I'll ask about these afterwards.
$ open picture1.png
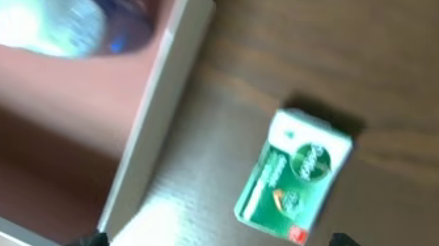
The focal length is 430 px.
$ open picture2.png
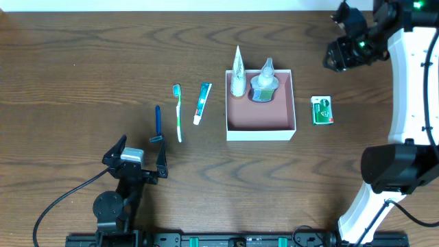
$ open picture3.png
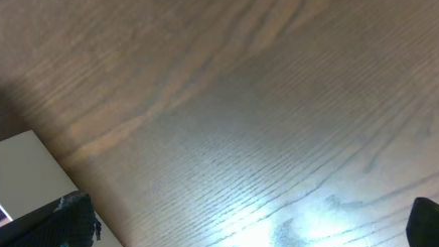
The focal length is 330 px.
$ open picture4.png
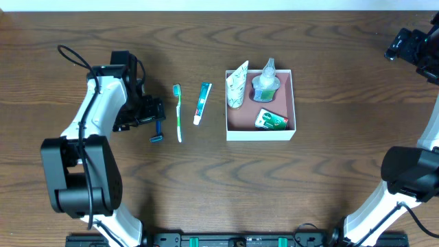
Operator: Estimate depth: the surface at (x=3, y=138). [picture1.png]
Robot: 364 millimeters.
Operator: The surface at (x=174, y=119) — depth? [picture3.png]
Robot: 366 millimeters.
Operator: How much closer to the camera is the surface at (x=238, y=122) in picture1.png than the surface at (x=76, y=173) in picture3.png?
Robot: 61 millimeters.
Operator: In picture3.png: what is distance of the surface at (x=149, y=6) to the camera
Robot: 339 millimeters.
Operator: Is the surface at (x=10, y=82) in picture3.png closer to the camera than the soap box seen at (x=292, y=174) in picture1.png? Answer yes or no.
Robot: No.
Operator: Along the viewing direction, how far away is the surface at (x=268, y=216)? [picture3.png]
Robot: 383 millimeters.
